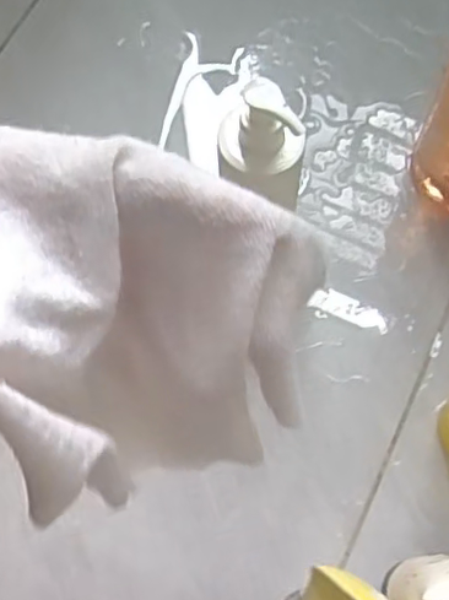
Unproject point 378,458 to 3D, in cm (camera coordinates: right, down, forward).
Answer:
(10.2, 10.5, 48.0)

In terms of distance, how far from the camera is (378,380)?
49.5 centimetres

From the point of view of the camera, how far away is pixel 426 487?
1.548ft

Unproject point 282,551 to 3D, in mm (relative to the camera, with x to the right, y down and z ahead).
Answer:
(37, 159, 457)

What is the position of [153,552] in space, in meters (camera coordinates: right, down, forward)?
(-0.044, 0.159, 0.459)

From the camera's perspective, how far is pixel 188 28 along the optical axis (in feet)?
2.023

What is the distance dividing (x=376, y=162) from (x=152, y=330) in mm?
355

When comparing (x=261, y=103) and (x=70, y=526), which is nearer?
(x=261, y=103)

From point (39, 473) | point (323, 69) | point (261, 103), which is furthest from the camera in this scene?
point (323, 69)

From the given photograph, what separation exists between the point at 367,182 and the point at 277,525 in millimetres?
264

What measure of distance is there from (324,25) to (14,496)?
1.431ft

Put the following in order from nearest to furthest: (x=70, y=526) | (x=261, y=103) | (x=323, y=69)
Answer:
1. (x=261, y=103)
2. (x=70, y=526)
3. (x=323, y=69)

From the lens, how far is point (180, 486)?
469 mm

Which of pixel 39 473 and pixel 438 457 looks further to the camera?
pixel 438 457

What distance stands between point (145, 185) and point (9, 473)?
31.2 cm

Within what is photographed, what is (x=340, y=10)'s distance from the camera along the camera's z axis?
61.6 cm

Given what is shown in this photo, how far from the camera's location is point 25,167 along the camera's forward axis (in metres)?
0.223

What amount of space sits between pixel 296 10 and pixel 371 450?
0.367 metres

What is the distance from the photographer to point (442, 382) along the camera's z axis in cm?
49.9

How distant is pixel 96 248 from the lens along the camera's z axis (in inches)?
9.03

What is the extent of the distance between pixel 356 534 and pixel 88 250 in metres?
0.310

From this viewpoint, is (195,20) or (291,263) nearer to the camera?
(291,263)

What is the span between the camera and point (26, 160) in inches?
8.78
